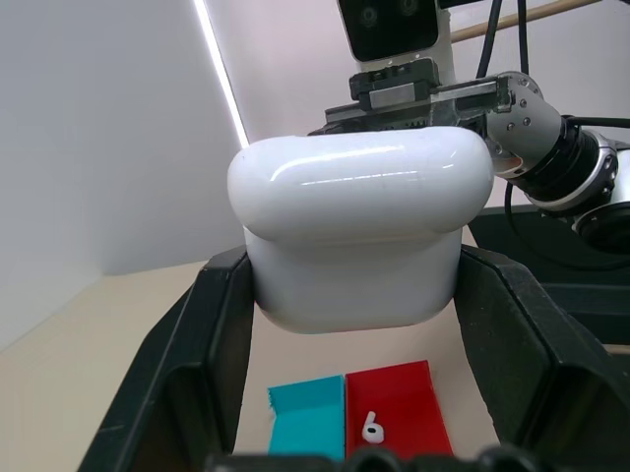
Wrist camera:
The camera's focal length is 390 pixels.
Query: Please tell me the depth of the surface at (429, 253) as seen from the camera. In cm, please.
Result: approximately 8.5 centimeters
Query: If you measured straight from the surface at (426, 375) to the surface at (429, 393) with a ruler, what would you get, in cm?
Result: approximately 1.5 centimeters
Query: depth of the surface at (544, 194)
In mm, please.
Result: approximately 289 millimeters
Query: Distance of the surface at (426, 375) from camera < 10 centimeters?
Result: no
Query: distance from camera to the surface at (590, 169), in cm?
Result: approximately 27.0 centimeters
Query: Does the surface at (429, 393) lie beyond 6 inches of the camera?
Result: yes
